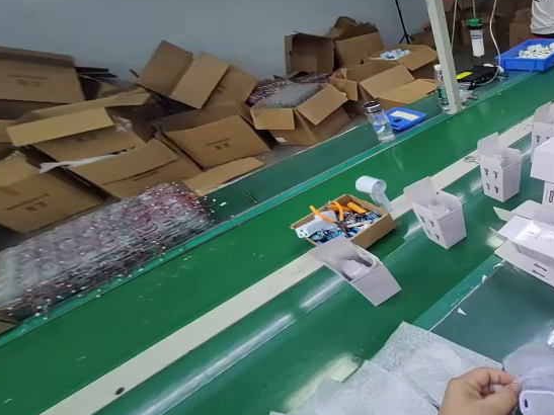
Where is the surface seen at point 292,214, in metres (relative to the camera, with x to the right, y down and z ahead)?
(0.047, 0.034, 1.308)

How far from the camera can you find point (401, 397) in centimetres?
49.1

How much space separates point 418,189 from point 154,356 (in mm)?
729

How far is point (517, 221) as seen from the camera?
450 millimetres

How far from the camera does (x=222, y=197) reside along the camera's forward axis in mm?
1325

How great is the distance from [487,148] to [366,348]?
2.092ft

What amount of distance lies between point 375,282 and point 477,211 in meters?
0.429

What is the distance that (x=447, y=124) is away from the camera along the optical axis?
1303 millimetres

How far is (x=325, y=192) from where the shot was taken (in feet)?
4.235

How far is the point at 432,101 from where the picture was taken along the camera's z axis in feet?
4.678

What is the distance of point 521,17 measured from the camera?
8.770 feet

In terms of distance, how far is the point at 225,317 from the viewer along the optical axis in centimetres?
88.7

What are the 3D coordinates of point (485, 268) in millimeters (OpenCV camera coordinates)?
(425, 190, 617)

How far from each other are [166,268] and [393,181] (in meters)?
0.851

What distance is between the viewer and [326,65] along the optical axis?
3968 mm

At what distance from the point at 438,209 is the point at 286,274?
0.447 metres

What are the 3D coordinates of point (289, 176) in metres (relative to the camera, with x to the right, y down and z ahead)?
(0.039, -0.149, 1.296)
